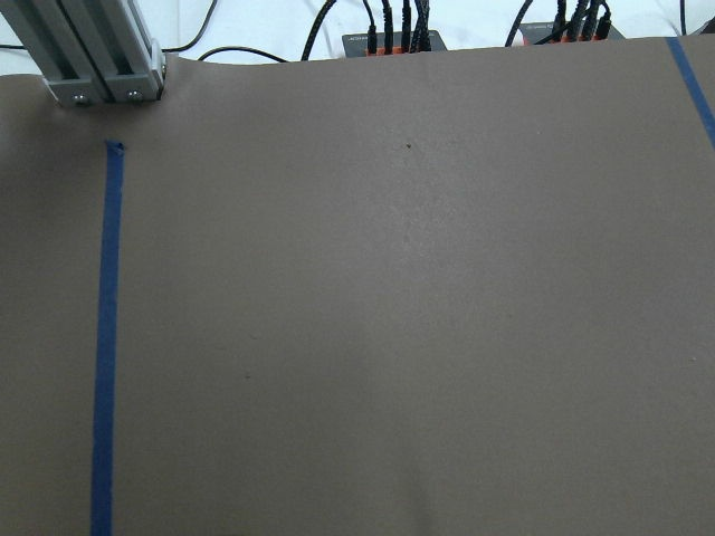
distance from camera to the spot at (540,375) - 0.29 meters
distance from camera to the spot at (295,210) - 0.32 meters
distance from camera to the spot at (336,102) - 0.35 meters
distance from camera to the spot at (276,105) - 0.35 meters
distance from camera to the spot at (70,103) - 0.33 meters
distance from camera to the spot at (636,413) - 0.28 meters
